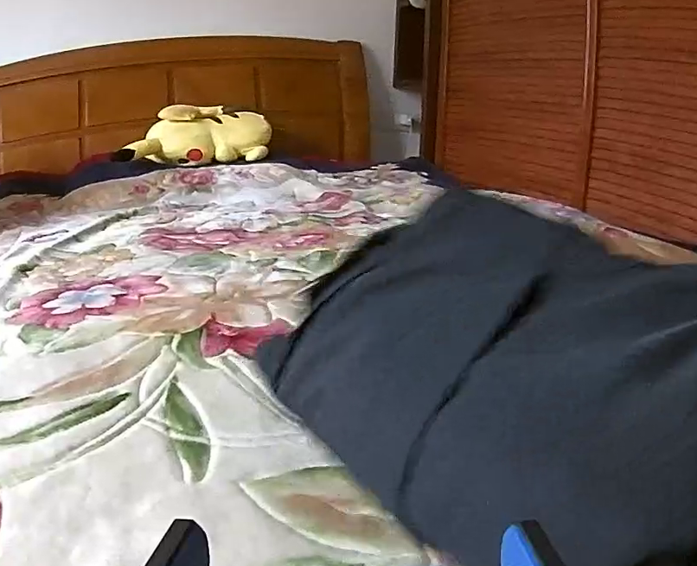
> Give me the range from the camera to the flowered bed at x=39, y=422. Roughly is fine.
0.34 metres
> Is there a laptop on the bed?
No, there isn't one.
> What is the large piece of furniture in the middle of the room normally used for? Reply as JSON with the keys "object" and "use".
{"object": "bed", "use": "sleeping and resting"}
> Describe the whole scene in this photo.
The photo shows a bedroom with a bed covered by a floral blanket, and a large dark piece of fabric or clothing lies across its right side. A yellow plush toy rests near the wooden headboard, and reddish-brown slatted wooden panels stand on the right. The tips of a gripper show at the bottom edge.
